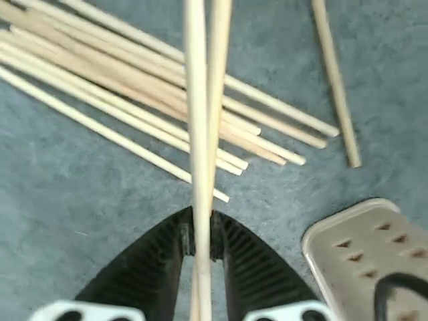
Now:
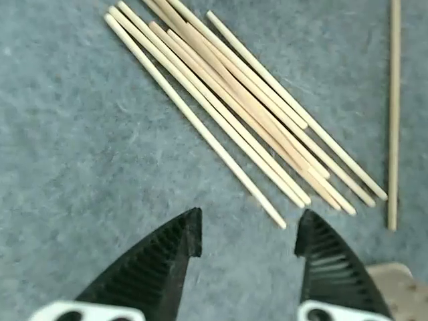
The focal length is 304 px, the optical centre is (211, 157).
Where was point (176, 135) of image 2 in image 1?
[75, 143]
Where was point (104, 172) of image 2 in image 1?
[20, 205]
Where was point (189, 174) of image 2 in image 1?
[107, 178]
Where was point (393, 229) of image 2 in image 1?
[357, 165]
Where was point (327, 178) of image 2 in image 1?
[260, 134]
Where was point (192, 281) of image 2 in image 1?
hidden
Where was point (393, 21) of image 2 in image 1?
out of view
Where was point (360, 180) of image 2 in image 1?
[300, 124]
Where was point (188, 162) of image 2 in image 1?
[100, 167]
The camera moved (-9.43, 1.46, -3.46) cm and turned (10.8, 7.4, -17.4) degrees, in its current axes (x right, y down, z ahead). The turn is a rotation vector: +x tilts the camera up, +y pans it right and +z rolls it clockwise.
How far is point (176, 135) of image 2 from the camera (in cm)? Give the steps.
Same point in image 1: (75, 143)
Lens distortion: small
Corrected for the turn = (75, 143) rotated by (-10.8, -7.4, 17.4) degrees = (28, 152)
Shift in x = 28 - 176 = -148 px
Pixels from centre = 28 - 211 = -183 px
Depth = (focal length * move right - pixels from centre * move ahead) / shift = (304 * (-9.43) - (-183) * (-3.46)) / (-148) = (-2866.72 - 633.18) / (-148) = -3499.9 / (-148) = 23.6 cm
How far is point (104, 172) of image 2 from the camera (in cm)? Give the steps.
Same point in image 1: (20, 205)
Lens distortion: small
Corrected for the turn = (20, 205) rotated by (-10.8, -7.4, 17.4) degrees = (-63, 198)
Shift in x = -63 - 104 = -167 px
Pixels from centre = -63 - 211 = -274 px
Depth = (focal length * move right - pixels from centre * move ahead) / shift = (304 * (-9.43) - (-274) * (-3.46)) / (-167) = (-2866.72 - 948.04) / (-167) = -3814.76 / (-167) = 22.8 cm
